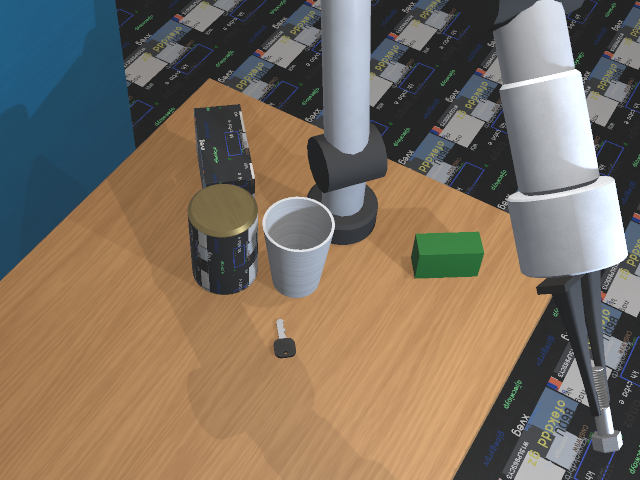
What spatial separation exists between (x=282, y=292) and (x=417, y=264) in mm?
155

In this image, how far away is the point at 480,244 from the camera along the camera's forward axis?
42.75 inches

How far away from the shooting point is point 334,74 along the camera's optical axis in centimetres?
98.1

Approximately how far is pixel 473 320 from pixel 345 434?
0.205m

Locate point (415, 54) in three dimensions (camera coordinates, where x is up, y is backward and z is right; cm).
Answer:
(44.1, -229.4, 22.7)

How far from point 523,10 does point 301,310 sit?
0.512 meters

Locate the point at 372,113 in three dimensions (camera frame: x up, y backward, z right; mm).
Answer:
(283, -2158, 117)

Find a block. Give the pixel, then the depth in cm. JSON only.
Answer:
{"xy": [447, 255], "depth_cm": 107.6}

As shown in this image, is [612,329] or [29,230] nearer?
[29,230]

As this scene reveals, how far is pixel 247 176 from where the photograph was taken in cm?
109.2

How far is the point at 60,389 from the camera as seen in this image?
0.991 m

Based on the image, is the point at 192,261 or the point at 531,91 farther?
the point at 192,261

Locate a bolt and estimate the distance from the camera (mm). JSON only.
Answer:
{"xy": [604, 424], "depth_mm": 696}

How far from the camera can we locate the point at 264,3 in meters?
2.388

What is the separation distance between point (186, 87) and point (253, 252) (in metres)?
1.212

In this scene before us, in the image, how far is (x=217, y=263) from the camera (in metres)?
1.028

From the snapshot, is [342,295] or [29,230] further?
[29,230]

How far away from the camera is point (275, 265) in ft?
3.407

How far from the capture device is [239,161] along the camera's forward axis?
3.628 feet
